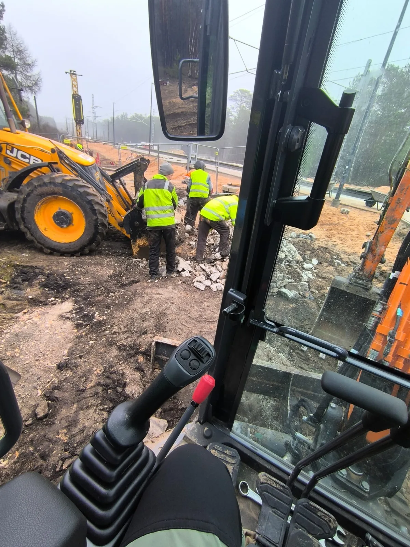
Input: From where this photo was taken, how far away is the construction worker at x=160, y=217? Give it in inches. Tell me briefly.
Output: The camera sees the construction worker at x=160, y=217 at a depth of 185.8 in.
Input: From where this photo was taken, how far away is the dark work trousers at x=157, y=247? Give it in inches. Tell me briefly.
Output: The camera sees the dark work trousers at x=157, y=247 at a depth of 190.6 in.
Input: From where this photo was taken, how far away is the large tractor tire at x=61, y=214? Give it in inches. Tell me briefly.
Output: The camera sees the large tractor tire at x=61, y=214 at a depth of 193.3 in.
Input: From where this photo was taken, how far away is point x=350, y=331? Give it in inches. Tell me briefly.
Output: The camera sees point x=350, y=331 at a depth of 60.0 in.
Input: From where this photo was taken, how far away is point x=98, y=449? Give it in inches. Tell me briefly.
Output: The camera sees point x=98, y=449 at a depth of 54.5 in.
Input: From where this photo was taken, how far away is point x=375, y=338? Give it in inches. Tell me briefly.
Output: The camera sees point x=375, y=338 at a depth of 59.9 in.
